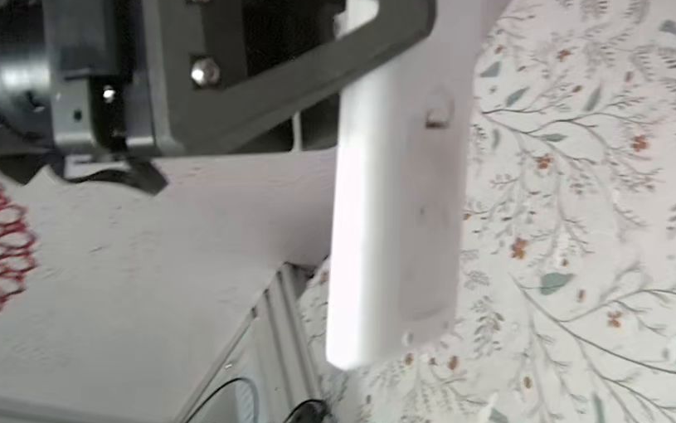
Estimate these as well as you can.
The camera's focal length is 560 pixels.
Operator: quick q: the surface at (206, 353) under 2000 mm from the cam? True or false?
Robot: True
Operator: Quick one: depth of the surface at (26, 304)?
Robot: Around 731 mm
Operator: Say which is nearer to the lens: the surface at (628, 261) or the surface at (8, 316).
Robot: The surface at (628, 261)
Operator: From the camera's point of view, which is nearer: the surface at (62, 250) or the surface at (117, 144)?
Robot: The surface at (117, 144)
